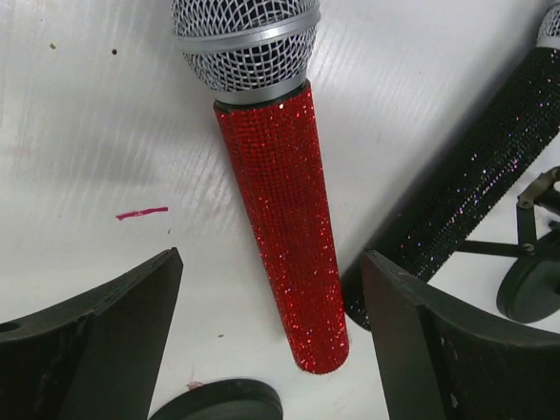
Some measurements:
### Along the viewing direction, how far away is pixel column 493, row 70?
21.1 cm.

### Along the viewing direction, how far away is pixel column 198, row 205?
19.0 cm.

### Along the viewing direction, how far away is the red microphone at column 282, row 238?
17.4 cm.

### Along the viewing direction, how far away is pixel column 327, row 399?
33.0 cm.

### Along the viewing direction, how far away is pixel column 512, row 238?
30.5 cm.

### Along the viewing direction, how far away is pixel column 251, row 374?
27.3 cm.

